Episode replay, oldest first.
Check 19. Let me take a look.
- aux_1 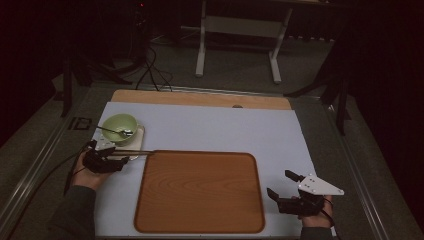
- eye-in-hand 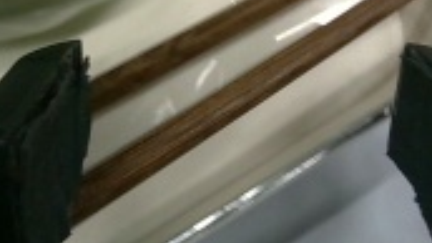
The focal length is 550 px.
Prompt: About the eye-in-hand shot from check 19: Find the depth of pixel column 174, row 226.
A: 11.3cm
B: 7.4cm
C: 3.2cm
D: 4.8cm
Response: A

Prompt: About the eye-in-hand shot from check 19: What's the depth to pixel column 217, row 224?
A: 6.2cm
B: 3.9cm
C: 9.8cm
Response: C

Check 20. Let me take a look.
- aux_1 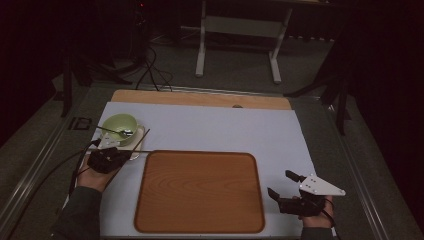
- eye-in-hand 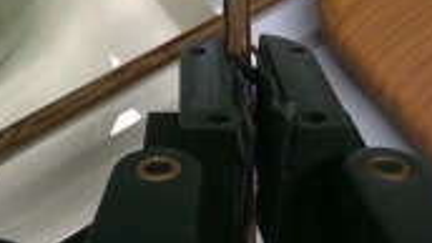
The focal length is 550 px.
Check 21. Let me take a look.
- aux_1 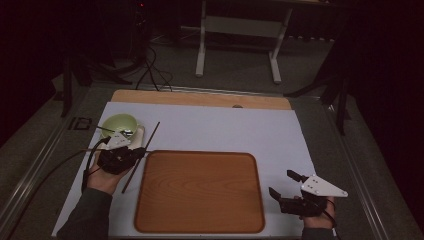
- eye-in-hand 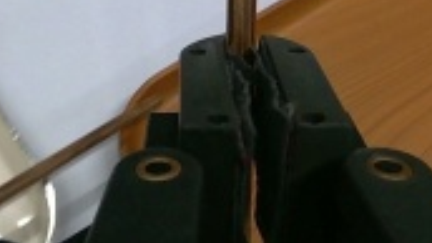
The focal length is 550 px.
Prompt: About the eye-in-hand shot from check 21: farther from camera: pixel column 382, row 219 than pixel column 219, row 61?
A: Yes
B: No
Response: B

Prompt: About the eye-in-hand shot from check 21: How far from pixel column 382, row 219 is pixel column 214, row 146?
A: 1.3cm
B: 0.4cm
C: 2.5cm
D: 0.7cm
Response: C

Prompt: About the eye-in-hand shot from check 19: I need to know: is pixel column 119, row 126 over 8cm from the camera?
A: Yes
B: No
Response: A

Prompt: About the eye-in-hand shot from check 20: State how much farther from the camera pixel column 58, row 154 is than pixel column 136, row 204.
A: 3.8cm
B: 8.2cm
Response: B

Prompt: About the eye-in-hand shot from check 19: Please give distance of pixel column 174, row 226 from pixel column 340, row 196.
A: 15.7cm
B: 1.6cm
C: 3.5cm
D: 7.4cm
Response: C

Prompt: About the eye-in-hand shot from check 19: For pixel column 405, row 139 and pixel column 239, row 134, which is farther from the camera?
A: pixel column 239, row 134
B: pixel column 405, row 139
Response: A

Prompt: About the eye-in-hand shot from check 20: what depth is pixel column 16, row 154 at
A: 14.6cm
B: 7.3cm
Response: A

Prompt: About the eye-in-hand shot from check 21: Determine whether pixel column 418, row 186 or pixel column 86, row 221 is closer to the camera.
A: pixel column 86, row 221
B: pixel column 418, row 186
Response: B

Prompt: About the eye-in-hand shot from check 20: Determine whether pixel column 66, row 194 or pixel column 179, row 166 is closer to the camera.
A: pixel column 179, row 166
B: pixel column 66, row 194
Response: A

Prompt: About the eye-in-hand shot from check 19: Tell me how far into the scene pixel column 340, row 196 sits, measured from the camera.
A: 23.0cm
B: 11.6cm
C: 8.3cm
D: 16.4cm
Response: B

